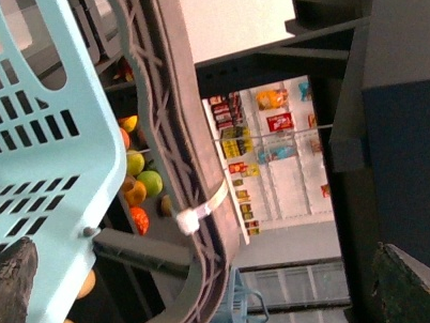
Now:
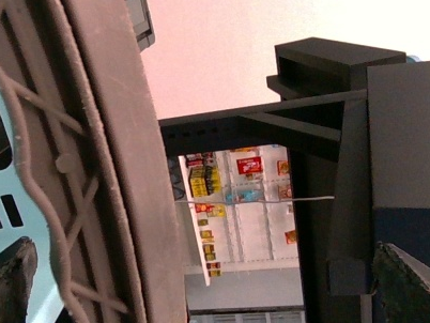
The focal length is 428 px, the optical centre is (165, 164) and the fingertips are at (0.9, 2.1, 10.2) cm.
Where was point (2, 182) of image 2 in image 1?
[60, 99]
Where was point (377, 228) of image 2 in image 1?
[367, 106]
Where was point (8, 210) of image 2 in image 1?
[66, 122]
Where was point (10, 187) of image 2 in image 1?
[67, 103]
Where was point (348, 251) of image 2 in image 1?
[347, 133]
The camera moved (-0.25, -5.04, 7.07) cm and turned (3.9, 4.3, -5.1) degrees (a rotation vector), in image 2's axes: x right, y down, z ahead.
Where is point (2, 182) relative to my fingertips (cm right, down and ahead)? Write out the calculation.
Same point in image 1: (60, 99)
Lens distortion: small
Corrected for the turn = (60, 99) rotated by (-3.9, -4.3, 5.1) degrees = (31, 117)
Disparity in y = 117 − 182 = -65 px
Pixels from centre = 117 − 164 = -47 px
Depth = (focal length × move down − pixels from centre × move ahead) ÷ disparity = (428 × (-5.04) − (-47) × 7.07) ÷ (-65) = (-2157.12 − (-332.29)) ÷ (-65) = -1824.83 ÷ (-65) = 28.1 cm
Right of the camera = (x − centre x) × depth ÷ focal length = (2 − 165) × 28.1 ÷ 428 = -10.7 cm
Down from the camera = (y − centre y) × depth ÷ focal length = (182 − 164) × 28.1 ÷ 428 = 1.2 cm
From the fingertips = (right, down, depth) − fingertips = (-10.7, 1.2, 28.1) − (0.9, 2.1, 10.2) = (-11.6, -0.9, 17.9) cm
Would closing now pinch that exact spot? no
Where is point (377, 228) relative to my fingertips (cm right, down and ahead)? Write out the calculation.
Same point in image 1: (367, 106)
Lens distortion: small
Corrected for the turn = (367, 106) rotated by (-3.9, -4.3, 5.1) degrees = (331, 153)
Disparity in y = 153 − 228 = -75 px
Pixels from centre = 153 − 164 = -11 px
Depth = (focal length × move down − pixels from centre × move ahead) ÷ disparity = (428 × (-5.04) − (-11) × 7.07) ÷ (-75) = (-2157.12 − (-77.77)) ÷ (-75) = -2079.35 ÷ (-75) = 27.7 cm
Right of the camera = (x − centre x) × depth ÷ focal length = (377 − 165) × 27.7 ÷ 428 = 13.7 cm
Down from the camera = (y − centre y) × depth ÷ focal length = (228 − 164) × 27.7 ÷ 428 = 4.1 cm
From the fingertips = (right, down, depth) − fingertips = (13.7, 4.1, 27.7) − (0.9, 2.1, 10.2) = (12.8, 2.0, 17.5) cm
Would closing now pinch that exact spot? no
